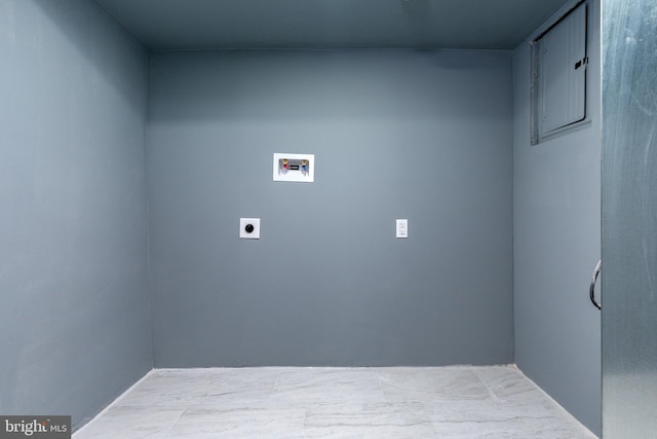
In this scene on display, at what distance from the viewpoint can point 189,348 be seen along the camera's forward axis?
98.7 inches

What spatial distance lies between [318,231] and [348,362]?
37.2 inches

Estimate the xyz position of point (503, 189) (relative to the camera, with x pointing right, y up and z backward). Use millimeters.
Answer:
(1238, 211, -2518)

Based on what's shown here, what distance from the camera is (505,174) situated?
99.1 inches

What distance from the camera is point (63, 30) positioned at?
1.74m

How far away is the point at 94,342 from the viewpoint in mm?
1937

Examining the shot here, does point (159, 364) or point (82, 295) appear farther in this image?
point (159, 364)

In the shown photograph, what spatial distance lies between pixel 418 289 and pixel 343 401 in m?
0.90

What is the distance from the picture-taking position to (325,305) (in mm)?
2520

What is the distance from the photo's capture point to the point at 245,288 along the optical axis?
2.51 m

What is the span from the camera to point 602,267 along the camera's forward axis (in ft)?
2.20

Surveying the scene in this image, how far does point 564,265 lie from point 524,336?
67cm

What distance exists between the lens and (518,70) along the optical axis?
7.99 ft

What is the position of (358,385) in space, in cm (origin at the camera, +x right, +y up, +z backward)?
(19, -105, -227)

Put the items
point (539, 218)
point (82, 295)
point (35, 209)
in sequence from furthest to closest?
1. point (539, 218)
2. point (82, 295)
3. point (35, 209)

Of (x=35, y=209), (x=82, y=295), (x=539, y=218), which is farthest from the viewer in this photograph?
(x=539, y=218)

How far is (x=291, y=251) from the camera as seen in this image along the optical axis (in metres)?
2.51

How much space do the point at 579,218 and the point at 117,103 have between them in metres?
2.71

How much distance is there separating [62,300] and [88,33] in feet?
4.61

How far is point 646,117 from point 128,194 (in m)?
2.47

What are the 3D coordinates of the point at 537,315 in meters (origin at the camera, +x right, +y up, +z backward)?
(1.32, -0.61, -2.26)

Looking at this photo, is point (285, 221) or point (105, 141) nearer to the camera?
point (105, 141)

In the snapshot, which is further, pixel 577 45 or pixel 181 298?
pixel 181 298
